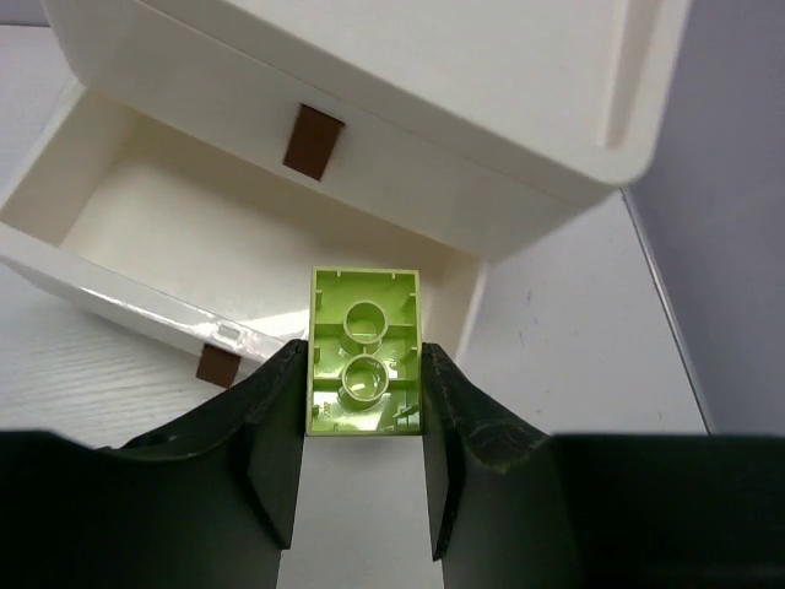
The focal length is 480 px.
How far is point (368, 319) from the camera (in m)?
0.145
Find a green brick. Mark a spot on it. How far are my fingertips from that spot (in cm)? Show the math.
Where the fingertips would meet: at (366, 353), depth ≈ 14.9 cm
Green brick: at (366, 334), depth ≈ 14.4 cm
Ahead = object depth − fingertip depth = 14.4 − 14.9 = -0.5 cm
Right of the fingertips ≈ 0.0 cm
Down from the fingertips ≈ -0.6 cm
Total distance = √(ahead² + right² + down²) = √((-0.5)² + 0.0² + (-0.6)²) = 0.8 cm
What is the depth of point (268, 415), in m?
0.089
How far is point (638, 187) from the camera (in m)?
0.593
